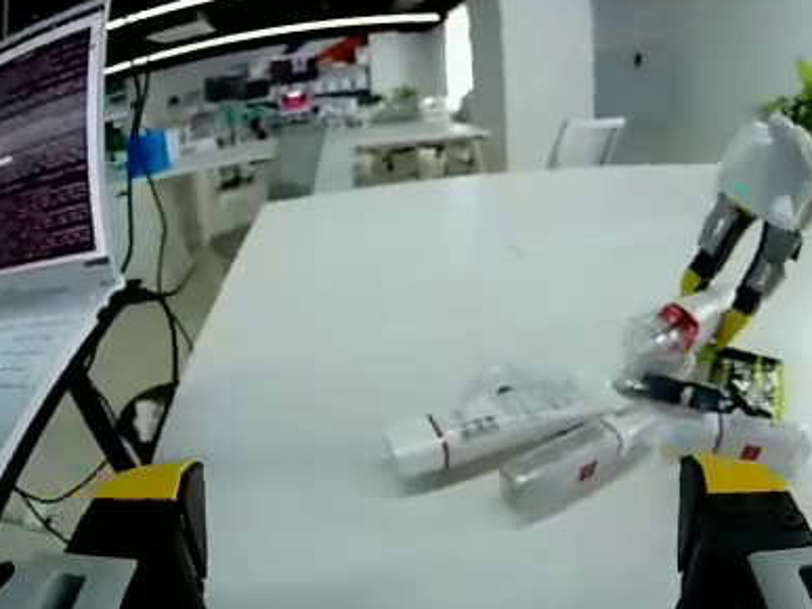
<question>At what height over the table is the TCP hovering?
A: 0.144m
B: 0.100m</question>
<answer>A</answer>
